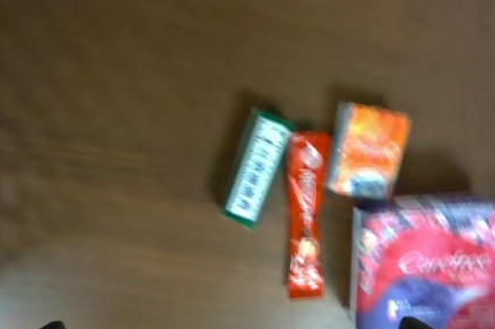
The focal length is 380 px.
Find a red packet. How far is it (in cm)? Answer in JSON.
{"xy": [310, 143], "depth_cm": 32.4}
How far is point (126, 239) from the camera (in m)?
0.347
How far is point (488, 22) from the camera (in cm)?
32.4
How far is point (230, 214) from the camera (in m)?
0.319
